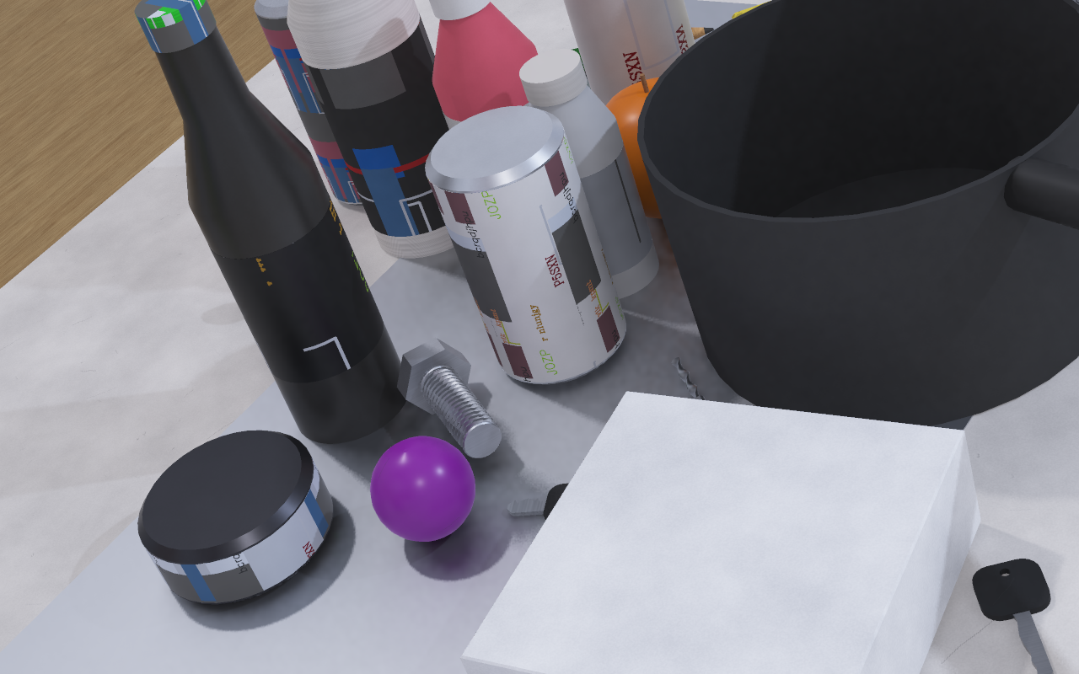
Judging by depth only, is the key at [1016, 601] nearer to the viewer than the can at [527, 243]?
Yes.
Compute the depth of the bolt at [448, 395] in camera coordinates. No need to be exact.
811 mm.
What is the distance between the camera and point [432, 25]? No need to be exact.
1181 mm.
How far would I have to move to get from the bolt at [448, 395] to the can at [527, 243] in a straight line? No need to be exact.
85 mm.
